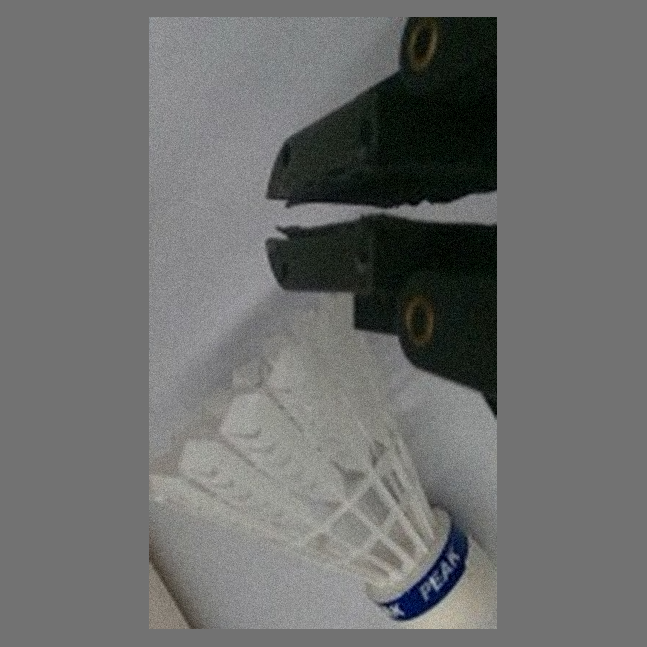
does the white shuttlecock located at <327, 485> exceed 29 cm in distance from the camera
nope

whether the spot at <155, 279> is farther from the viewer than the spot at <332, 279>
yep

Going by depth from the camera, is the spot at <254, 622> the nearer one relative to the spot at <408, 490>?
nope

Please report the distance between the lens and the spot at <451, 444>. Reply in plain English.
The depth is 16 cm.

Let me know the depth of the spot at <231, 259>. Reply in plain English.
The depth is 17 cm.

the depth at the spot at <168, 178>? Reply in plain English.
It's 18 cm away.

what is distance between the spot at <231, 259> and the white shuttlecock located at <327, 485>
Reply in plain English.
Approximately 8 cm.

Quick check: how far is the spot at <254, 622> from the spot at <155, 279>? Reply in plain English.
I'd say 11 cm.

